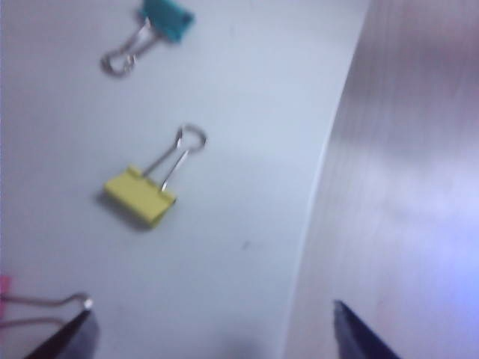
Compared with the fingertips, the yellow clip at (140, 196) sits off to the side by 3.4 centimeters left.
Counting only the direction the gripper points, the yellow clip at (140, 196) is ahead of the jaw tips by 5.3 centimeters.
